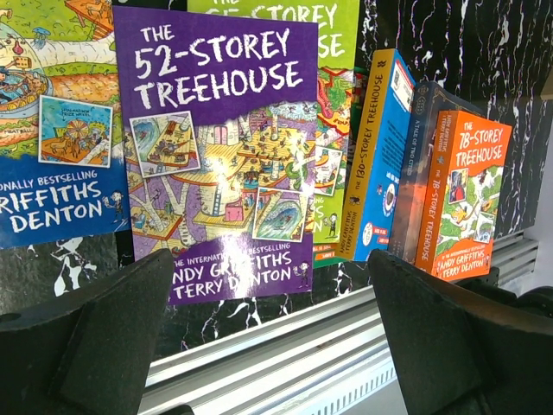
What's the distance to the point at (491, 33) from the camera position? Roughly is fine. ~19 inches
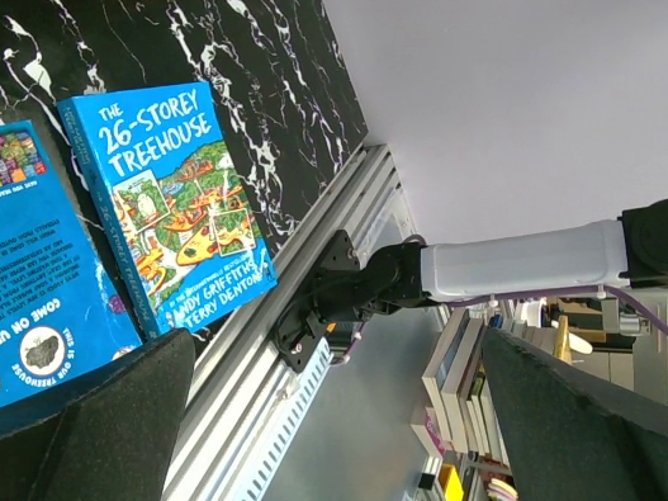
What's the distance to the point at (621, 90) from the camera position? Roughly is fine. ~25 inches
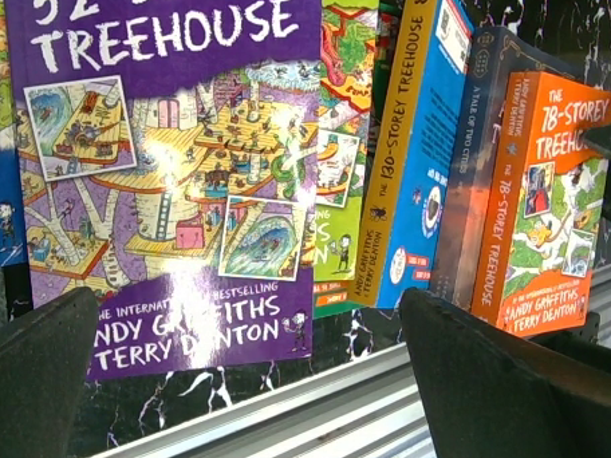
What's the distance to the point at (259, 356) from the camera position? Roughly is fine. ~10 inches
